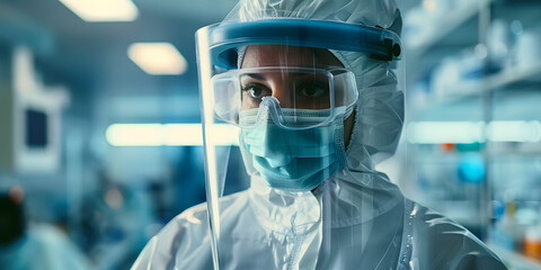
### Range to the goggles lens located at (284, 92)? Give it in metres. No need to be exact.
0.60

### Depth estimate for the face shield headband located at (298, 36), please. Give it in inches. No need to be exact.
23

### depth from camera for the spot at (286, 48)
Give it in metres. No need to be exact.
0.59

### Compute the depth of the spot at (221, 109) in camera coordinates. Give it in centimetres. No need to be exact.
66

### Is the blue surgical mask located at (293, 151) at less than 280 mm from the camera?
nope

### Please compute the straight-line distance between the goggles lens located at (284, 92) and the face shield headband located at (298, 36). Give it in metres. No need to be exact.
0.06

